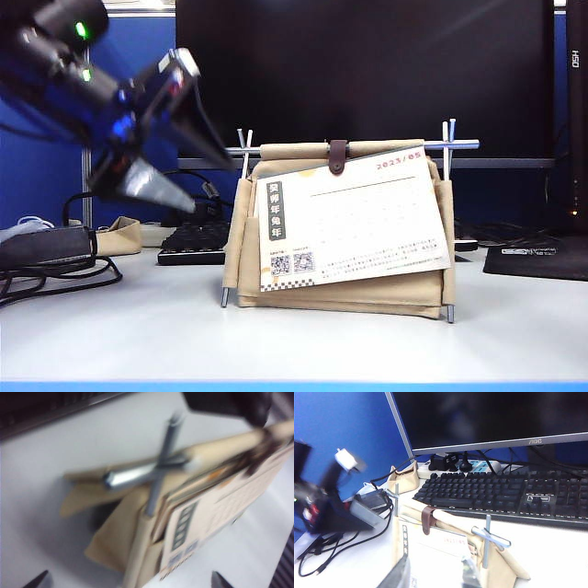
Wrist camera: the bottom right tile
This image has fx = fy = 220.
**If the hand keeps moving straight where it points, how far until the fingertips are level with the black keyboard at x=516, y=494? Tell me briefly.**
Estimated 32.1 centimetres.

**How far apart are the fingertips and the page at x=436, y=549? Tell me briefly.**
Around 22.4 centimetres to the page at x=436, y=549.

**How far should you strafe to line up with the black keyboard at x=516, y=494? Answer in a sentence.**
My estimate is 13.4 centimetres right.

